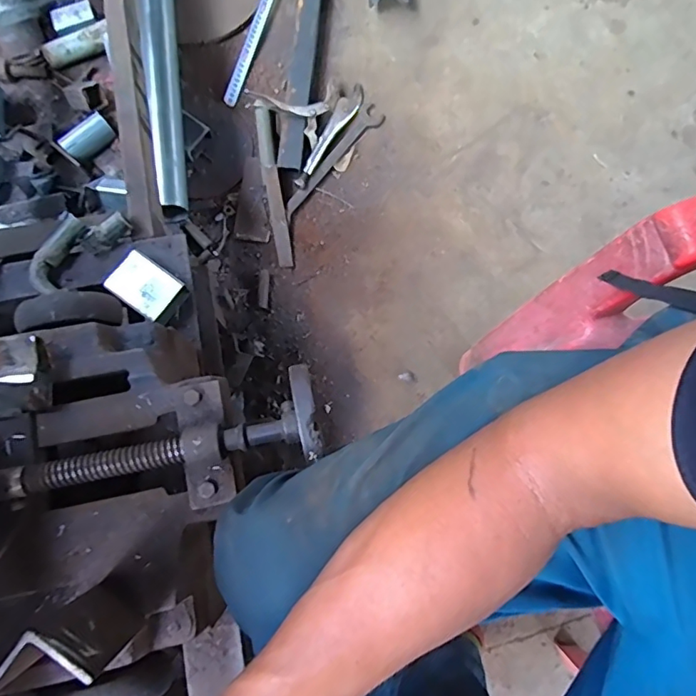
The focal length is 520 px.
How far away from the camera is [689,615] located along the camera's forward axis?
34.2cm

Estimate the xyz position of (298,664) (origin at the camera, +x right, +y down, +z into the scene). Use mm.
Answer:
(-24, 152, 250)

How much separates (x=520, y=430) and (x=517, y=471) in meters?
0.022

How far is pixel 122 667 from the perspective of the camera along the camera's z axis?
422 mm

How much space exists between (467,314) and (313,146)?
1.280ft

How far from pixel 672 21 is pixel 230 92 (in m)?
0.828

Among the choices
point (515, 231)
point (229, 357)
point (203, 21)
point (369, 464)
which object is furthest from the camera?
point (203, 21)

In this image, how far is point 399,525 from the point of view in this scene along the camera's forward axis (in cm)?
27.1

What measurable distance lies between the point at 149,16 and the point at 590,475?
102.0 cm

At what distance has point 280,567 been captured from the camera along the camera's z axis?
0.314 metres

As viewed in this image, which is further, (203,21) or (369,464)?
(203,21)

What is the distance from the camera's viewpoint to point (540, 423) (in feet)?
0.880

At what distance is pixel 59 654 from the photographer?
1.040ft

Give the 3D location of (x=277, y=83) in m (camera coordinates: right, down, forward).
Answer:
(-0.129, -0.480, 0.946)

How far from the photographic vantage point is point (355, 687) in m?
0.249

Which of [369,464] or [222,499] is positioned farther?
[222,499]

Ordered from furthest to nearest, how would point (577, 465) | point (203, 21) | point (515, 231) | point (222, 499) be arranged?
point (203, 21) > point (515, 231) > point (222, 499) > point (577, 465)

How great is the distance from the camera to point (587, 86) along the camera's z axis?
94.1 centimetres

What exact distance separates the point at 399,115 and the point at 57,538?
0.836 meters

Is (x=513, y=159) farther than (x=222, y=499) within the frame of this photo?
Yes

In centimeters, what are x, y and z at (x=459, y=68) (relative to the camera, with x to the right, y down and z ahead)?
(20.5, -51.4, 95.7)

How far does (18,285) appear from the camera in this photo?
655 mm

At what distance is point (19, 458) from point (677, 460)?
1.544 feet
